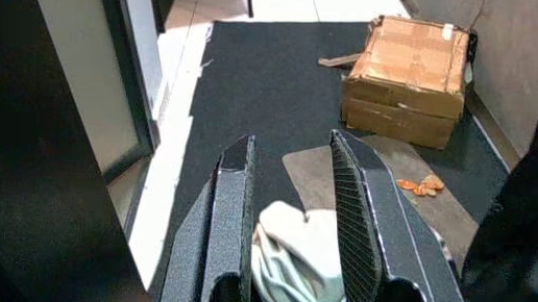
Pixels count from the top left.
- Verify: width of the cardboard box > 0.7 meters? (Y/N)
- N
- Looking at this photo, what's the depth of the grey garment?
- 0.361 meters
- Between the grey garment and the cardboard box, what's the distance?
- 0.846 meters
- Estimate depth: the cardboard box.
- 1.094 meters
